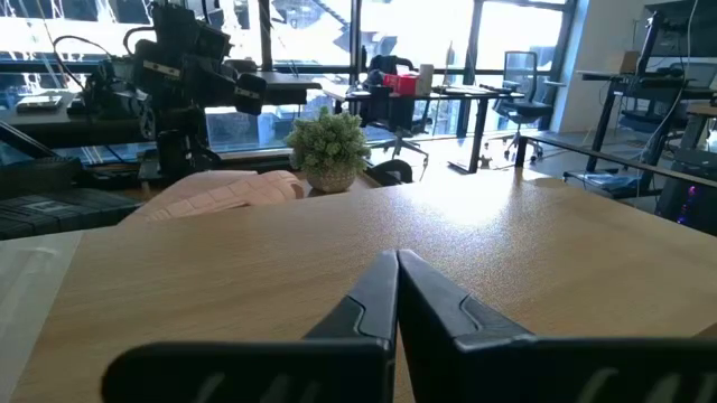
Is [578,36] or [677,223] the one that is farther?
[578,36]

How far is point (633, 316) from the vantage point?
0.16 m

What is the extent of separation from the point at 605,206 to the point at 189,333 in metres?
0.28

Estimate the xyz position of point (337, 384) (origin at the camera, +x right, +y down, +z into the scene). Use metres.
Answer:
(-0.003, 0.018, 0.036)

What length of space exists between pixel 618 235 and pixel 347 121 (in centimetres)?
48.2

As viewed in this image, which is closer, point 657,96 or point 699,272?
point 699,272

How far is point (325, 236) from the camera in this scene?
212 millimetres

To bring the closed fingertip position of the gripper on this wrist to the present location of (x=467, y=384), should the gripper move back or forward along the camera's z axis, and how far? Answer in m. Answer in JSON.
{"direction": "back", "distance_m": 0.057}

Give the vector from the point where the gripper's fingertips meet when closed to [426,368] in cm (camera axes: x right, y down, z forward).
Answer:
(0.2, 1.5, -3.6)

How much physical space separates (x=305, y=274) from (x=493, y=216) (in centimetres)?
13.8

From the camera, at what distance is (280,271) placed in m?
0.18

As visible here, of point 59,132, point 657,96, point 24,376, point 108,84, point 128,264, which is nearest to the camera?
point 24,376

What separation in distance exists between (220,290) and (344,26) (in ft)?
11.79

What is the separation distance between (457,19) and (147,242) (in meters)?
4.06

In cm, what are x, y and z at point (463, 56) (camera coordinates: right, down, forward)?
(103.6, -153.7, 382.9)

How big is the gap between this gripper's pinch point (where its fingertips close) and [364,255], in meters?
0.09

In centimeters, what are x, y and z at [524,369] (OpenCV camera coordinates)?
(1.6, 1.7, 3.7)

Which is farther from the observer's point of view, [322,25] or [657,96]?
[322,25]

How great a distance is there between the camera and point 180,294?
159 millimetres

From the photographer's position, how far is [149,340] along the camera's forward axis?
5.28 inches

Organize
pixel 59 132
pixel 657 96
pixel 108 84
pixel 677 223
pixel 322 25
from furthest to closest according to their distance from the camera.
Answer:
pixel 322 25 > pixel 657 96 > pixel 59 132 > pixel 108 84 > pixel 677 223

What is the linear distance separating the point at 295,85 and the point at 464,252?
976 millimetres

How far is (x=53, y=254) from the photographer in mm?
182

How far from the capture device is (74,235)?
0.20 m

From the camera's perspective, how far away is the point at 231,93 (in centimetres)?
56.7

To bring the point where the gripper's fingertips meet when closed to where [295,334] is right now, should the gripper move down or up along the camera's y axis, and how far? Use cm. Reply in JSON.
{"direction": "down", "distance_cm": 3.3}

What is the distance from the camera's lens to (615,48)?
11.497ft
